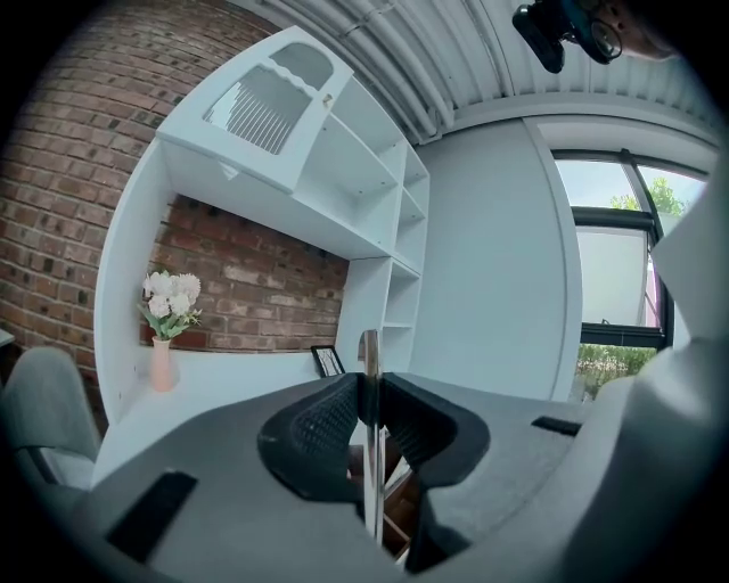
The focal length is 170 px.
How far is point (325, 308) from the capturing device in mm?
795

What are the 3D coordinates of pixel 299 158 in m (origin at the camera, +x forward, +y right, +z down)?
(0.314, -0.149, -0.294)

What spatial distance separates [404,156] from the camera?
70.2 centimetres

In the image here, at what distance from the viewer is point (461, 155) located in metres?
1.103

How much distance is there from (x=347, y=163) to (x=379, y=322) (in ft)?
2.059

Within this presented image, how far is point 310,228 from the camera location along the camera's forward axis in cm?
49.5

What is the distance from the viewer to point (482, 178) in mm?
970

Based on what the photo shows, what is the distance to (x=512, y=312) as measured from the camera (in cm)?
73.1

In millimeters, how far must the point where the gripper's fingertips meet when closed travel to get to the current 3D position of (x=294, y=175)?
394

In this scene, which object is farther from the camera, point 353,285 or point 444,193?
point 444,193

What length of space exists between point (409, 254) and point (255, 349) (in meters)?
0.835

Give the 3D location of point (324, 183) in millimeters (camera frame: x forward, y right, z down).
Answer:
(652, -179, -455)

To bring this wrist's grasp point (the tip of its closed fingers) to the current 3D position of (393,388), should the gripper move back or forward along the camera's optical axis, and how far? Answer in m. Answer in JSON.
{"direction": "back", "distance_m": 0.023}

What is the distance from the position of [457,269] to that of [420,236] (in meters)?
0.311

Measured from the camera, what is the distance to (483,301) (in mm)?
838

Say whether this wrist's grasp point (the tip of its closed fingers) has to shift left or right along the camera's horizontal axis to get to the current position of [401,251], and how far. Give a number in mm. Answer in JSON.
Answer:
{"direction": "right", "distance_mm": 187}

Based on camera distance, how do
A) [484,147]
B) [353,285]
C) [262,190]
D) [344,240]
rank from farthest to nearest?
[484,147]
[353,285]
[344,240]
[262,190]

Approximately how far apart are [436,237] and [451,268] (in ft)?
0.810

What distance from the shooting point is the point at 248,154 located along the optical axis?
0.773ft

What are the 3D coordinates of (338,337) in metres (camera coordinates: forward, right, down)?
(0.738, -0.120, 0.208)

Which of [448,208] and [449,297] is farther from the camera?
[448,208]

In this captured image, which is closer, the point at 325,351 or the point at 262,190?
the point at 262,190

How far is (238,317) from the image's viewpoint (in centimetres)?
51.6

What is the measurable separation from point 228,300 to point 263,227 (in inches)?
11.38

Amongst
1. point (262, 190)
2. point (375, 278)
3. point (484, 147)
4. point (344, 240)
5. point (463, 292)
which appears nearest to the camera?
point (262, 190)

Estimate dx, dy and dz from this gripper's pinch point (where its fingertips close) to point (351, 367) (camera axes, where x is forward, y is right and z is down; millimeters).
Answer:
(552, -68, 258)

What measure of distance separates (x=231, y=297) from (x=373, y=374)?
2.004 feet
